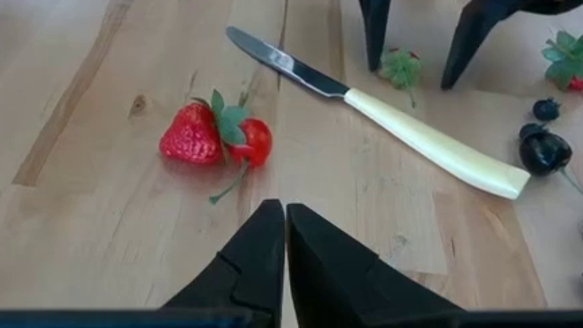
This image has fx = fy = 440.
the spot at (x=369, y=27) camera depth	29 centimeters
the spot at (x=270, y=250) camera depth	8 centimeters
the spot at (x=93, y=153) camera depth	23 centimeters
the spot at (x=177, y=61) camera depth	29 centimeters
